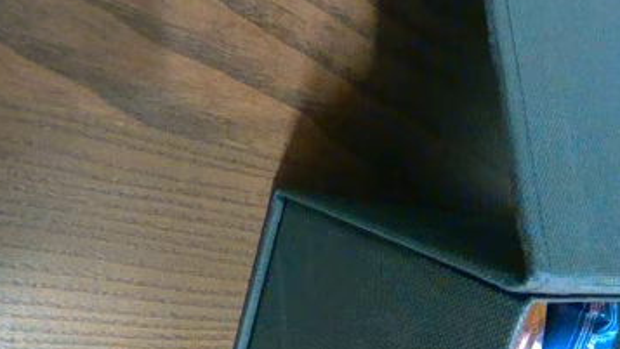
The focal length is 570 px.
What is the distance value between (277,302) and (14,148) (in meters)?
0.087

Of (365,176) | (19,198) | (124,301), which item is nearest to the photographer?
(19,198)

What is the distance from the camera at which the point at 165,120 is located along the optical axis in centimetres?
14.4

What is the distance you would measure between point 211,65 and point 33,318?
3.17 inches

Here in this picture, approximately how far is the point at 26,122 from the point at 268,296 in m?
0.088

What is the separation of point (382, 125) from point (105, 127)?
95mm

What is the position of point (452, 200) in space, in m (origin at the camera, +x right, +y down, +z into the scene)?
(0.053, 0.010, 0.226)

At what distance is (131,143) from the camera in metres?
0.140

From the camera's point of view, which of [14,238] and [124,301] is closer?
[14,238]

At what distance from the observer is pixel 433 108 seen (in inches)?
8.13

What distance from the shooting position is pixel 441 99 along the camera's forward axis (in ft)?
0.684

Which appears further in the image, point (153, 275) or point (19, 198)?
point (153, 275)

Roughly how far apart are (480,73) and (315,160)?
0.077m

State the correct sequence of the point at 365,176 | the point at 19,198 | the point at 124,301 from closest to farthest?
1. the point at 19,198
2. the point at 124,301
3. the point at 365,176

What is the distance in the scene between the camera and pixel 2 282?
127 millimetres

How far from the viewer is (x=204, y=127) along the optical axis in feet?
0.499

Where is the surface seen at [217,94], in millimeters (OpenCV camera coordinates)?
(-25, -22, 152)

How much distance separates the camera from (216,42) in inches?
5.85

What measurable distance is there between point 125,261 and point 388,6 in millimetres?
111

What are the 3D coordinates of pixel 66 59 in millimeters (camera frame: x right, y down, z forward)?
(-57, -27, 126)

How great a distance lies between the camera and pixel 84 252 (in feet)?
0.454

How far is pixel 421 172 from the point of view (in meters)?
0.210
